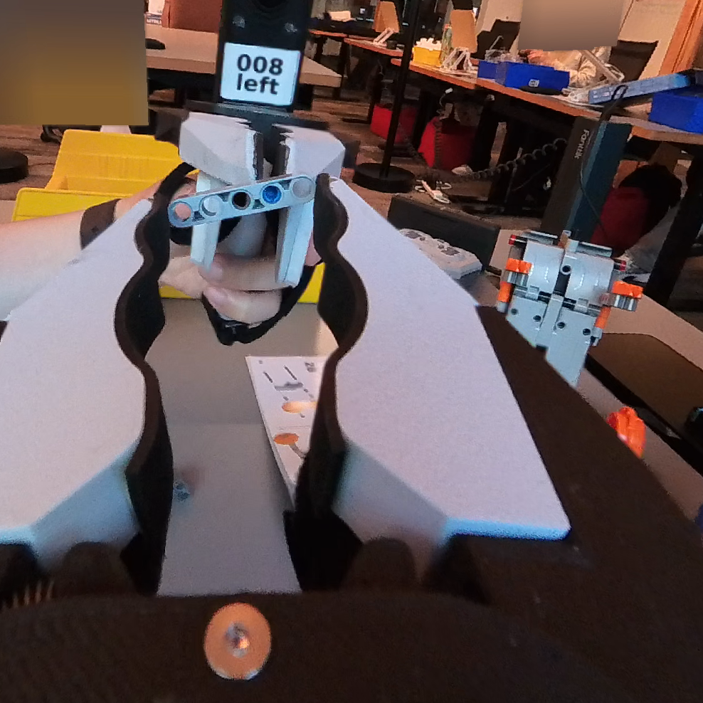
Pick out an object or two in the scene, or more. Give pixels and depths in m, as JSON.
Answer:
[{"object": "beam", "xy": [230, 202], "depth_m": 0.142}, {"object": "blue pin", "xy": [272, 193], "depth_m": 0.146}]

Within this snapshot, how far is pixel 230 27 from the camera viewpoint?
25.2 cm

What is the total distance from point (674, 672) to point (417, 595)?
0.90 inches

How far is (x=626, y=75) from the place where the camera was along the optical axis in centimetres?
364.7

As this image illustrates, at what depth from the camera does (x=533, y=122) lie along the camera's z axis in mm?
2573

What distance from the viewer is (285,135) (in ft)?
0.693

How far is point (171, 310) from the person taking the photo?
19.11 inches

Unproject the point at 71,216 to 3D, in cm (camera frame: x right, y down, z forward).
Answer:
(-18.0, -8.8, 32.8)

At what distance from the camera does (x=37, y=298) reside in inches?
3.49

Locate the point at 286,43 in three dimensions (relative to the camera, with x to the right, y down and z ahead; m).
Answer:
(-0.034, -0.157, 0.263)

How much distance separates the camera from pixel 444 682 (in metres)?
0.056

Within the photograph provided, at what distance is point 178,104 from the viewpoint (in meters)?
2.173
